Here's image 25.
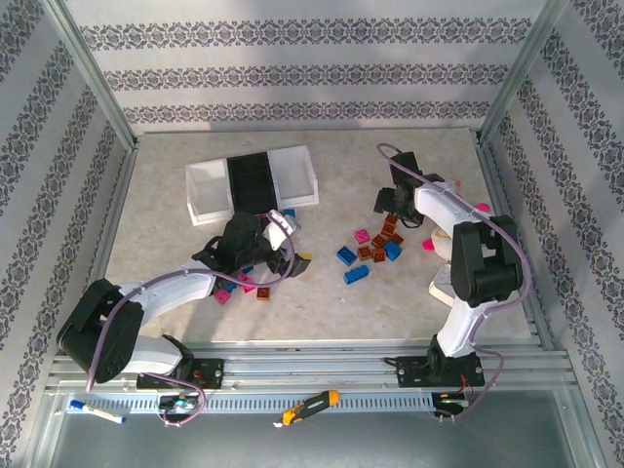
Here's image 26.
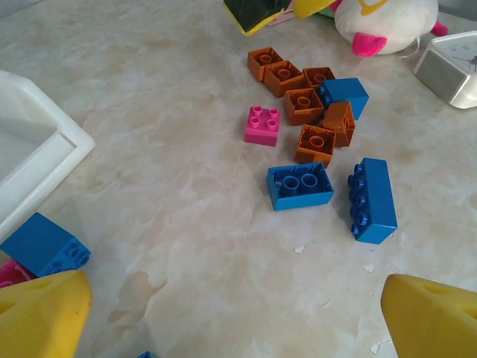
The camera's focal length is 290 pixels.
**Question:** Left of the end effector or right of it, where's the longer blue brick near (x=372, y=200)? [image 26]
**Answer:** right

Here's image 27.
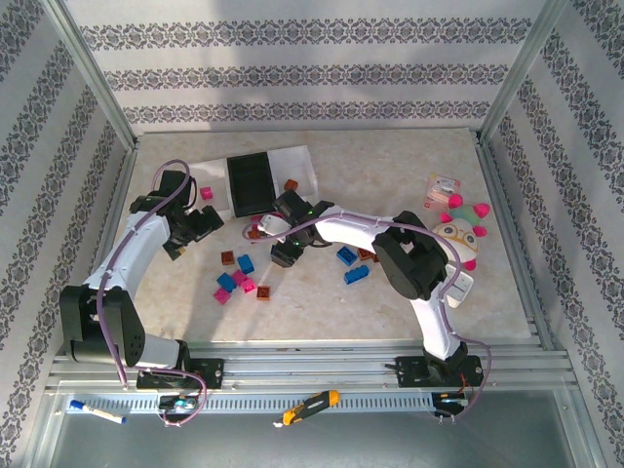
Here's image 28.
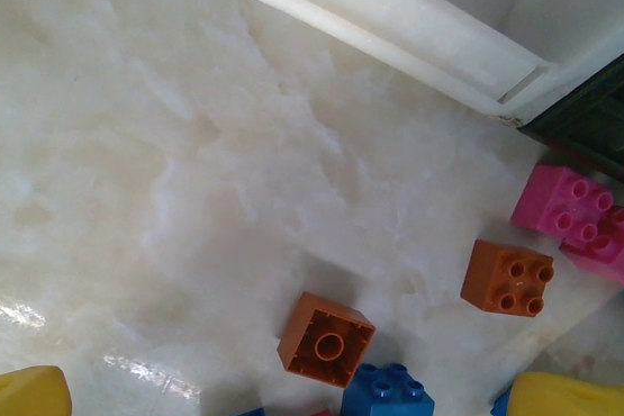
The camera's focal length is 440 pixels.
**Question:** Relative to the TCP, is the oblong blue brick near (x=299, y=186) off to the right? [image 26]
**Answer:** yes

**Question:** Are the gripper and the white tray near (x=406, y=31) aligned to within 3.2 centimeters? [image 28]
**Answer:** no

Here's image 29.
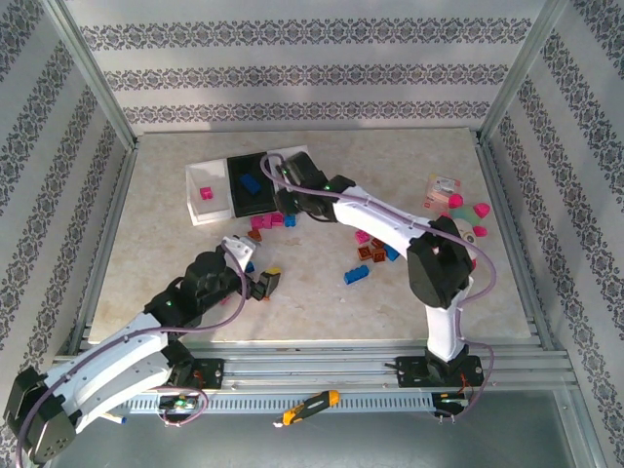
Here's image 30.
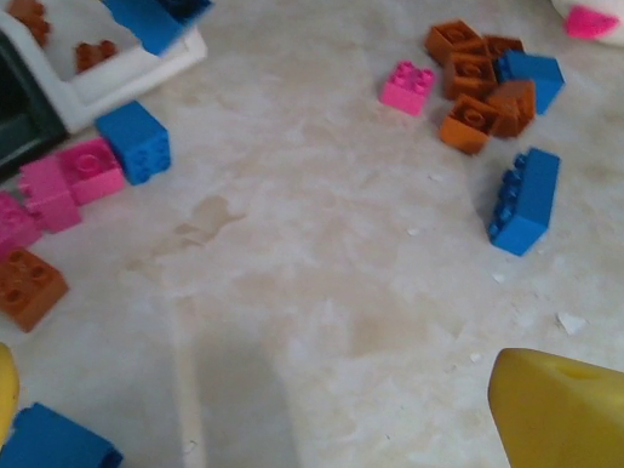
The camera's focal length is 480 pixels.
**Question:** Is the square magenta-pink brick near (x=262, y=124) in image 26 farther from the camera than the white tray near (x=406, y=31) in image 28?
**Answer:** yes

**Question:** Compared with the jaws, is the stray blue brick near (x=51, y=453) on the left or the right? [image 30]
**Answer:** left

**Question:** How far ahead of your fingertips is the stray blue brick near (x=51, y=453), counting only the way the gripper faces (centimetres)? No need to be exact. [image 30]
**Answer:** 5 centimeters

